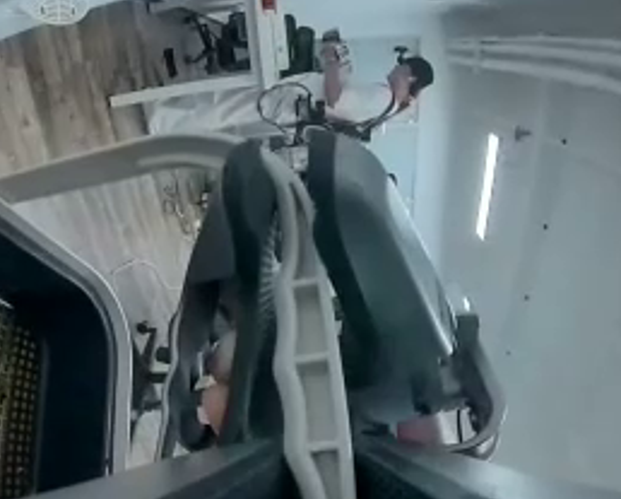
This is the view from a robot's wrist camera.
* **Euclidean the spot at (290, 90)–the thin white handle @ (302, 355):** 1.92 m
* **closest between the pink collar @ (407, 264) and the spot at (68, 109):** not visible
